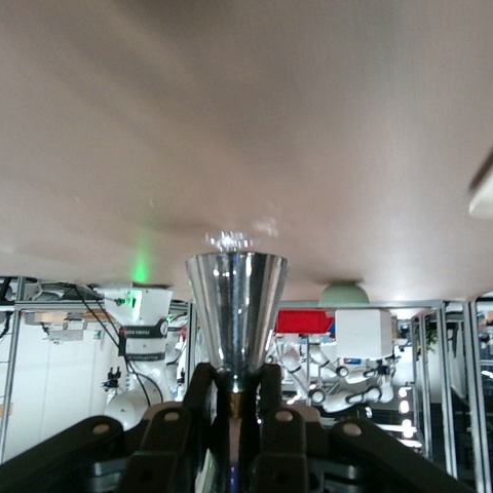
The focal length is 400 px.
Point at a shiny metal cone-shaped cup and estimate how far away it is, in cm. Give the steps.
Location: (236, 287)
Edge pixels: (236, 252), (242, 390)
Apparent size = √((242 - 236)² + (390 - 252)²) = 138 px
True size ≈ 4.9 cm
Depth = focal length · true size / apparent size = 400 · 4.9 / 138 = 14.2 cm
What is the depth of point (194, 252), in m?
0.619
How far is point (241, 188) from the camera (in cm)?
32.8
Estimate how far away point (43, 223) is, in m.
0.442
